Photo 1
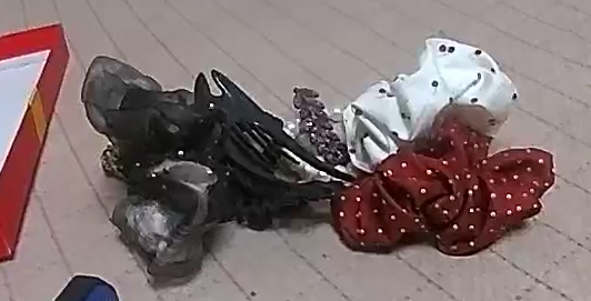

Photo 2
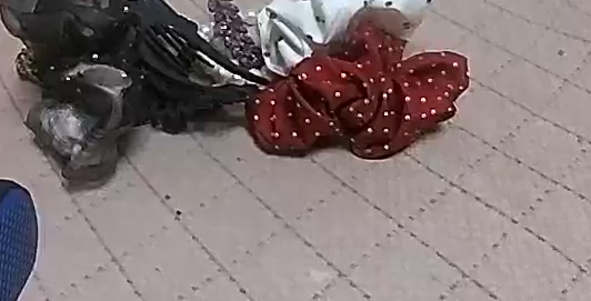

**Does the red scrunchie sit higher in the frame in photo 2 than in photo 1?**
yes

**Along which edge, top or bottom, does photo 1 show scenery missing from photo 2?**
top

